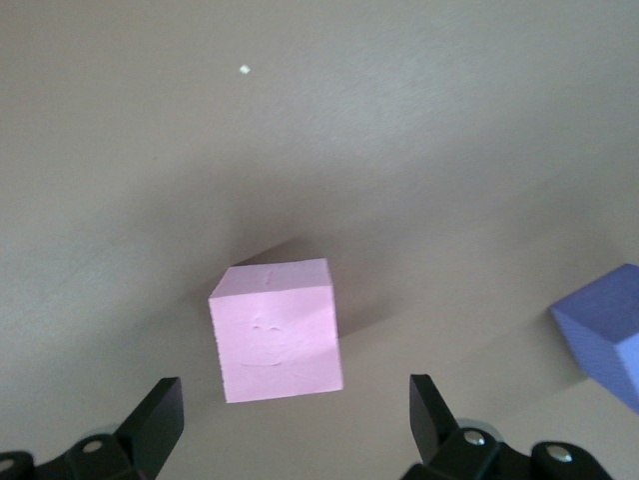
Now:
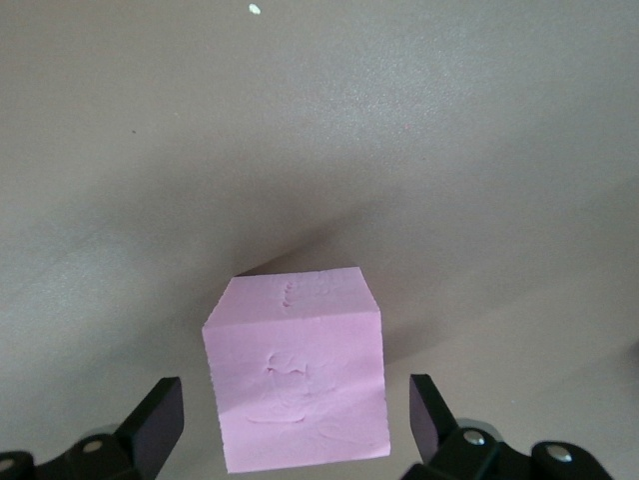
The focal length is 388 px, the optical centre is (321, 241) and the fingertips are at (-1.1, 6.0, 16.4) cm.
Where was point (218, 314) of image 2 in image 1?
[219, 290]
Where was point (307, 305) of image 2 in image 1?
[282, 283]
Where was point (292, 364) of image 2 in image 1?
[272, 323]
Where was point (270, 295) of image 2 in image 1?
[256, 278]
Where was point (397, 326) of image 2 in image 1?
[355, 304]
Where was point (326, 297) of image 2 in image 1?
[297, 278]
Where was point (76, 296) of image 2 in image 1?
[110, 282]
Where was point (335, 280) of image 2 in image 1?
[306, 267]
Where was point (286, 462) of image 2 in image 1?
[268, 394]
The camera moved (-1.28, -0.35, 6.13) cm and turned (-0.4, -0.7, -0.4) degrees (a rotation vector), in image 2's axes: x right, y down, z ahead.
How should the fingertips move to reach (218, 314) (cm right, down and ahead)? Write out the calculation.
In image 1: (219, 290)
Lens distortion: small
Without the rotation = (219, 290) rotated by (0.4, 0.7, 0.4) degrees = (224, 286)
Disparity in y = 286 - 314 = -28 px
Pixels from centre = 286 - 241 = 45 px
Depth = (focal length × move down - pixels from centre × move ahead) / disparity = (388 × (-0.35) - 45 × 6.13) / (-28) = (-135.8 - 275.85) / (-28) = -411.65 / (-28) = 14.7 cm
Right of the camera = (x - centre x) × depth / focal length = (218 - 321) × 14.7 / 388 = -3.9 cm
Down from the camera = (y - centre y) × depth / focal length = (314 - 241) × 14.7 / 388 = 2.8 cm
From the fingertips = (right, down, depth) - fingertips = (-3.9, 2.8, 14.7) - (-1.1, 6.0, 16.4) = (-2.8, -3.2, -1.7) cm
Would the fingertips close on that exact spot? no
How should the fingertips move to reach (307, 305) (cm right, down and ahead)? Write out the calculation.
In image 1: (282, 283)
Lens distortion: small
Without the rotation = (282, 283) rotated by (0.4, 0.7, 0.4) degrees = (287, 280)
Disparity in y = 280 - 305 = -25 px
Pixels from centre = 280 - 241 = 39 px
Depth = (focal length × move down - pixels from centre × move ahead) / disparity = (388 × (-0.35) - 39 × 6.13) / (-25) = (-135.8 - 239.07) / (-25) = -374.87 / (-25) = 15.0 cm
Right of the camera = (x - centre x) × depth / focal length = (307 - 321) × 15.0 / 388 = -0.5 cm
Down from the camera = (y - centre y) × depth / focal length = (305 - 241) × 15.0 / 388 = 2.5 cm
From the fingertips = (right, down, depth) - fingertips = (-0.5, 2.5, 15.0) - (-1.1, 6.0, 16.4) = (0.6, -3.5, -1.4) cm
Would the fingertips close on that exact spot? no
